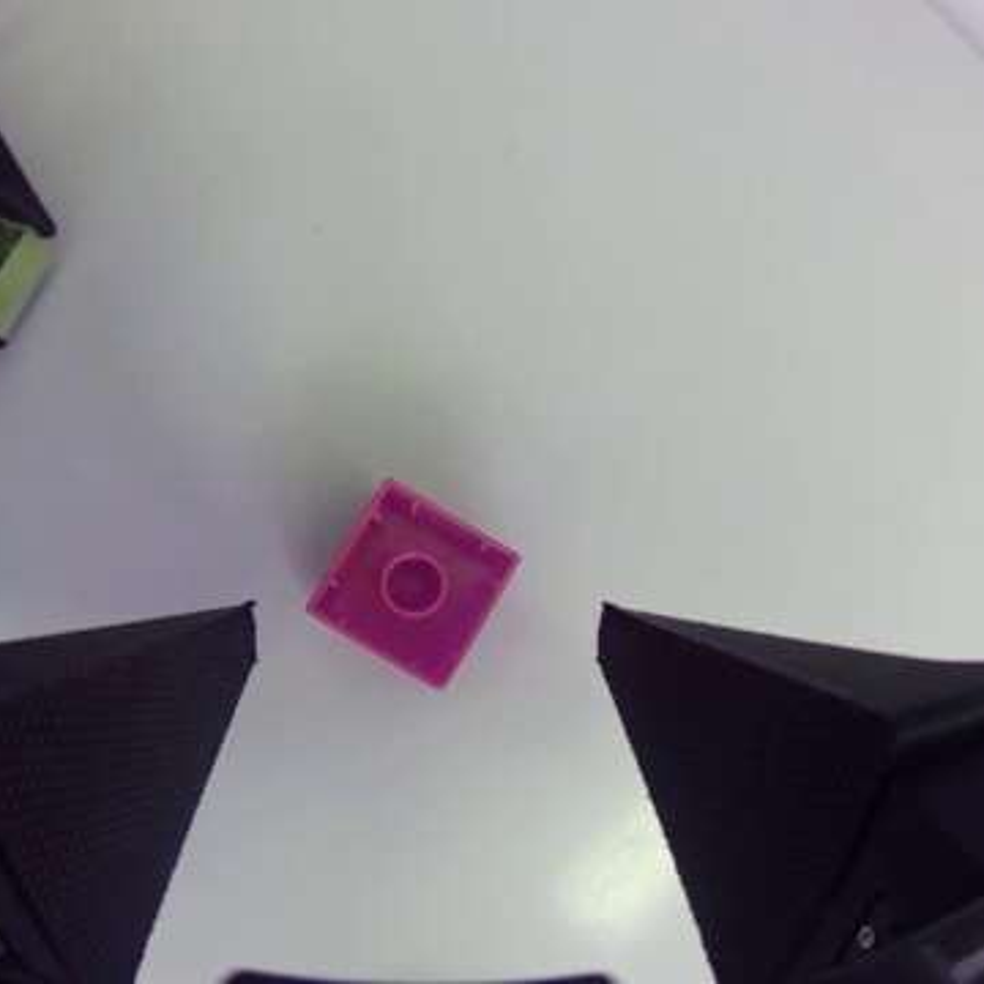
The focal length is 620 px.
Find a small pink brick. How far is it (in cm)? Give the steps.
Position in the image: (414, 583)
Edges: (347, 544), (483, 625)
Apparent size = sqrt((483 - 347)^2 + (625 - 544)^2) = 158 px
Physical size ≈ 3.1 cm
Depth = focal length * physical size / apparent size = 620 * 3.1 / 158 = 12.2 cm
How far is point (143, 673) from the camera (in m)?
0.071
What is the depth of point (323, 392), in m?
0.150
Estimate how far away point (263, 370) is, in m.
0.150
